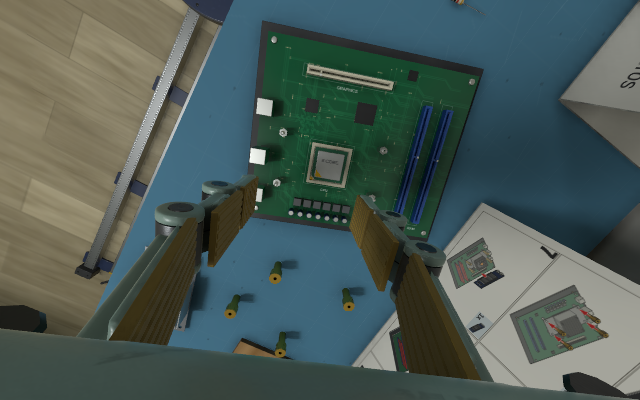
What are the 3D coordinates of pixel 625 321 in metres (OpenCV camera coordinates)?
(0.275, 0.110, 0.225)

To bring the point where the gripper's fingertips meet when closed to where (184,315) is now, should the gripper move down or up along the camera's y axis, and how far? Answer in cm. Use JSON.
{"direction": "down", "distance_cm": 15.4}

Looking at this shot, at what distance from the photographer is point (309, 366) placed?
0.030 m

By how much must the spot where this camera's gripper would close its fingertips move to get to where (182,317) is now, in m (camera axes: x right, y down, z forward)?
(-0.178, 0.153, 0.145)

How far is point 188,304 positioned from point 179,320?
0.025m

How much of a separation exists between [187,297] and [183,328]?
69 mm

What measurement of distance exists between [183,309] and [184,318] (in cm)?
4.0

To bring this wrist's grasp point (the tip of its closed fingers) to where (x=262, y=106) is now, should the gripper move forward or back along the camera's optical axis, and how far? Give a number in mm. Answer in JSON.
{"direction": "forward", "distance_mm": 57}

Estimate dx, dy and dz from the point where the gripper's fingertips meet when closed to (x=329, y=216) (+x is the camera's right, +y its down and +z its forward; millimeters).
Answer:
(23, 11, 107)

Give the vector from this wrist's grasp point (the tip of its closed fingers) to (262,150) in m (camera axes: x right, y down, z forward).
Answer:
(-0.048, -0.061, 0.060)

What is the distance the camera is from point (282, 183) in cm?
29.8

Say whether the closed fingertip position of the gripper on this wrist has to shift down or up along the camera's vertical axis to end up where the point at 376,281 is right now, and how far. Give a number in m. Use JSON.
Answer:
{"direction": "down", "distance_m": 0.038}

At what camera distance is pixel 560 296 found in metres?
0.258

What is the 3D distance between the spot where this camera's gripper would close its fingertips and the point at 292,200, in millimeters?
107

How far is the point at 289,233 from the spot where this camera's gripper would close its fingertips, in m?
0.149

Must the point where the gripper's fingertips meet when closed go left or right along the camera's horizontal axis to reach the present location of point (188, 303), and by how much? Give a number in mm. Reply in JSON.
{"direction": "left", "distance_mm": 175}

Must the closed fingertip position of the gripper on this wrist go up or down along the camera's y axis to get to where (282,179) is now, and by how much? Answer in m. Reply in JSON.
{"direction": "up", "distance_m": 0.033}

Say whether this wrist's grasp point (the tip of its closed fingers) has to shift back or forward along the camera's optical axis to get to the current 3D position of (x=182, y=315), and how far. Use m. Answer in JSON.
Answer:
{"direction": "forward", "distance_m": 0.142}

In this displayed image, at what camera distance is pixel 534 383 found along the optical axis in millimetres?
255

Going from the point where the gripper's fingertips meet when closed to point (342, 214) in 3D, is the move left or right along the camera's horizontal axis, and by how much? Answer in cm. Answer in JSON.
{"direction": "right", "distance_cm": 4.0}
